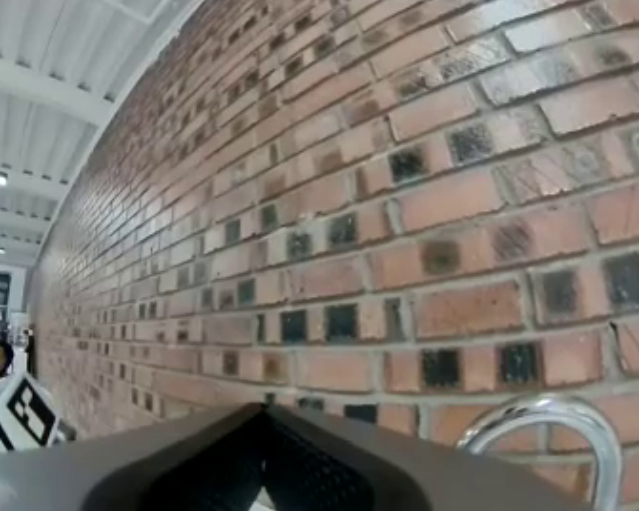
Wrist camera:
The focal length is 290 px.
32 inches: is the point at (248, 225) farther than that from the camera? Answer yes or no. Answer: No
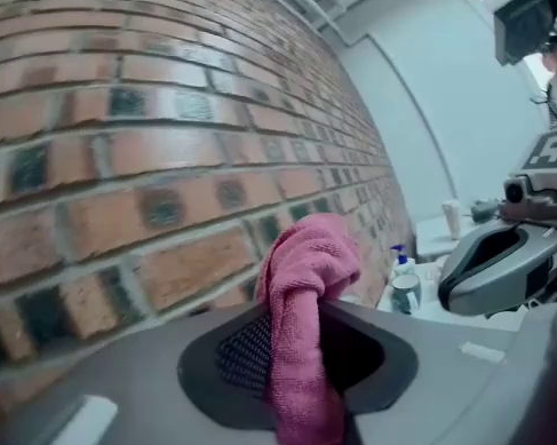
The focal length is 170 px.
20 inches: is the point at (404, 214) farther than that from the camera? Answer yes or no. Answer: Yes
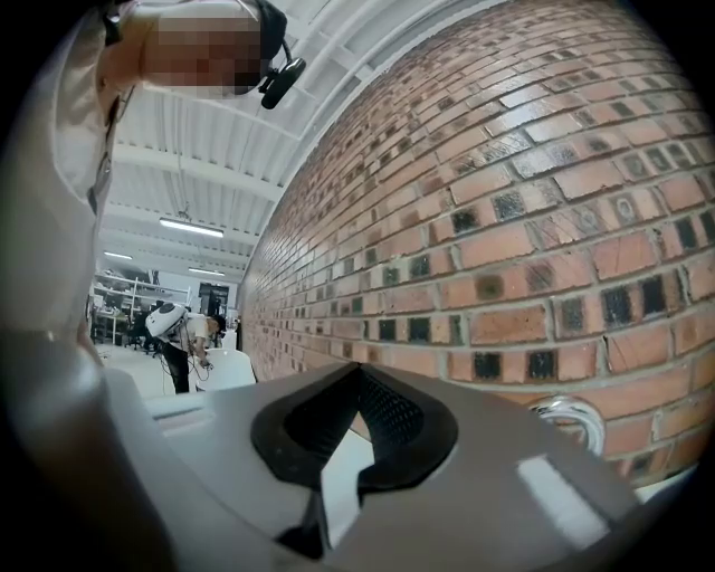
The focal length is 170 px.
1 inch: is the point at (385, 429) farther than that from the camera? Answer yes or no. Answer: Yes
